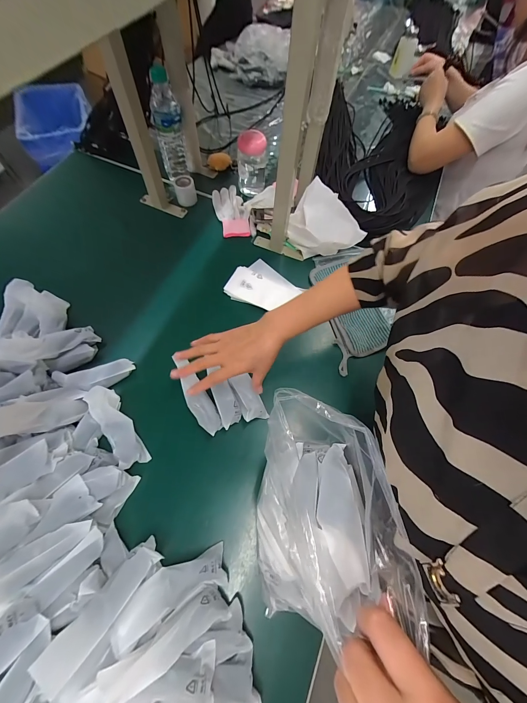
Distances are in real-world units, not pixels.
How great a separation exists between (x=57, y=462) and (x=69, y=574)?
14.3 centimetres

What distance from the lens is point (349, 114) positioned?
1005 mm

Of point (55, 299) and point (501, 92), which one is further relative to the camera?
point (501, 92)

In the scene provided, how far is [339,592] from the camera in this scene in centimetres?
25.5

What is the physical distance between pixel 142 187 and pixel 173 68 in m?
0.259

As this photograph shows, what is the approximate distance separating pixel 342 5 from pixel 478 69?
1167mm

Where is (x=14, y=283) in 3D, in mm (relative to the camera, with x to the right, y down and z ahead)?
(-505, -138, 559)

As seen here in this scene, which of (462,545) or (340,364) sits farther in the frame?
(340,364)

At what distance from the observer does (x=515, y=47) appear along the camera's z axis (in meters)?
0.683

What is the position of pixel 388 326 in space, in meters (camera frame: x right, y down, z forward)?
(0.265, -0.053, 0.581)

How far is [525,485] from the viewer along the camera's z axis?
6.08 inches

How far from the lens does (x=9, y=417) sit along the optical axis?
1.243ft

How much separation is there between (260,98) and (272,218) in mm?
724

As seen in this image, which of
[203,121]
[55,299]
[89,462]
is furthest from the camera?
[203,121]

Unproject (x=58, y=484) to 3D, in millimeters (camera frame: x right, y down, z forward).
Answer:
(-288, 187, 387)

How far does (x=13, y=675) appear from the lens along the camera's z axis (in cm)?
28.1

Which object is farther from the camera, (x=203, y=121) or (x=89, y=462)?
(x=203, y=121)

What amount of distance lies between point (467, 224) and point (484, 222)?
1.9 centimetres

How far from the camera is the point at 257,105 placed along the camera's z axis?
40.39 inches

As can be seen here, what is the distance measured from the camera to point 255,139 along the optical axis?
2.140ft

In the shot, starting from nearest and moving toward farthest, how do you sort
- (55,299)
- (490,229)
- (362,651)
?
(362,651), (490,229), (55,299)

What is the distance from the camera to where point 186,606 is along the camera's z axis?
1.216 feet

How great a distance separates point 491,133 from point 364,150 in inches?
13.06
